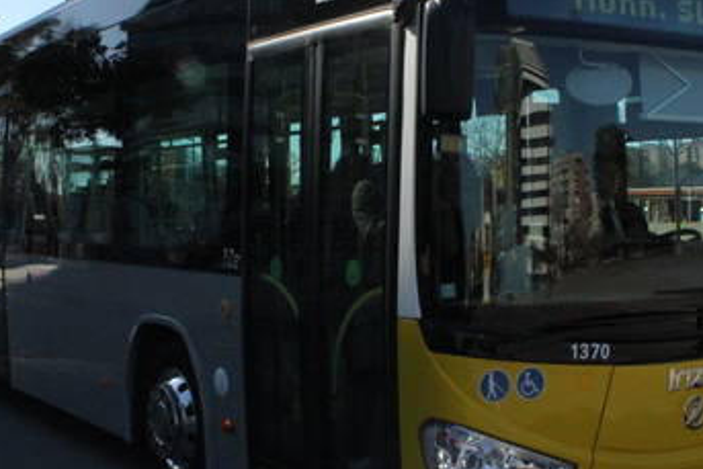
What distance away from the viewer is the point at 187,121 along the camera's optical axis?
5846mm

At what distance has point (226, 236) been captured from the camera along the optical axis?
17.7ft

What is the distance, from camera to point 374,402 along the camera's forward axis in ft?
14.4

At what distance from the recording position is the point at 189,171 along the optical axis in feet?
18.9

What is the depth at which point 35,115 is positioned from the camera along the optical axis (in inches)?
309

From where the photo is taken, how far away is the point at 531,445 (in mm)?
4053

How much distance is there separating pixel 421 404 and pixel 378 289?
48cm

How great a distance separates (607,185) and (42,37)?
16.2 feet

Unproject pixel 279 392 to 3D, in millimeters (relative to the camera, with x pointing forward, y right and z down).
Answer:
(5007, -315, 694)

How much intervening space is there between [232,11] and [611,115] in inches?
80.0

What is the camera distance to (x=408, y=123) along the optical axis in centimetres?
418

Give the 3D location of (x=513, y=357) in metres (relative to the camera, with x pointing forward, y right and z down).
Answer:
(4.06, 0.58, 0.44)

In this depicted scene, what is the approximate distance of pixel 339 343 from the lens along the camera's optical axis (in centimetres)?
458

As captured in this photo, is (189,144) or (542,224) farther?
(189,144)

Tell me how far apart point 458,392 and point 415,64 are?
1202mm

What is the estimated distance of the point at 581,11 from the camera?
4.37 m

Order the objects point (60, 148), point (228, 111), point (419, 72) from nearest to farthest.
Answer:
point (419, 72) → point (228, 111) → point (60, 148)

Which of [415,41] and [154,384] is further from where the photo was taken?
[154,384]

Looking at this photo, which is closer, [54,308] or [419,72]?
[419,72]

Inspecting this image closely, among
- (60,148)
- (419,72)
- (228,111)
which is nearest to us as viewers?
(419,72)

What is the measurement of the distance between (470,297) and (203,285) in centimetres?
191

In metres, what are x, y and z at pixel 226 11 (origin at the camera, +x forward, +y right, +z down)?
(5.53, -0.61, -1.08)

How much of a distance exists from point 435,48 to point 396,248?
2.48 ft
